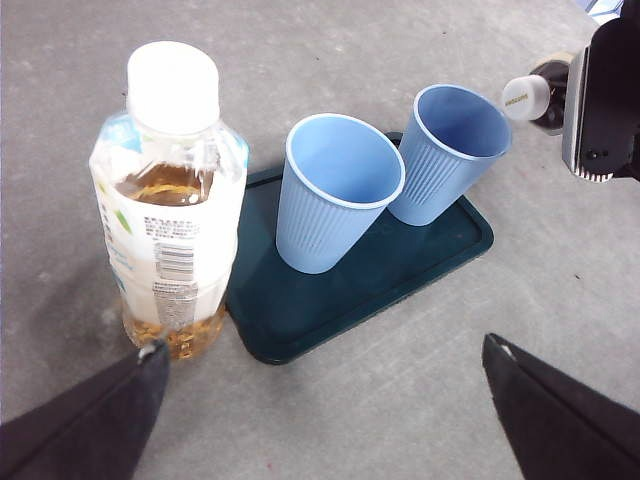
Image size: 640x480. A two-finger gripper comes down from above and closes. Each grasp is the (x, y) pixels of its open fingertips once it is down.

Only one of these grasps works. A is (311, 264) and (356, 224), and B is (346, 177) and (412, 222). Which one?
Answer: B

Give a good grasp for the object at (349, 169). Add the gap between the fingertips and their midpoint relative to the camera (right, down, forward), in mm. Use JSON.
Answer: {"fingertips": [[269, 190], [394, 222]], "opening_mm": 90, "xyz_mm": [4, -23, 313]}

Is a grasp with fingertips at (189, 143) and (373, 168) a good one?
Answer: No

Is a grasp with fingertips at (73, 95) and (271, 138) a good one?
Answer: Yes

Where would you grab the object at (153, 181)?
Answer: [[82, 132], [252, 163]]

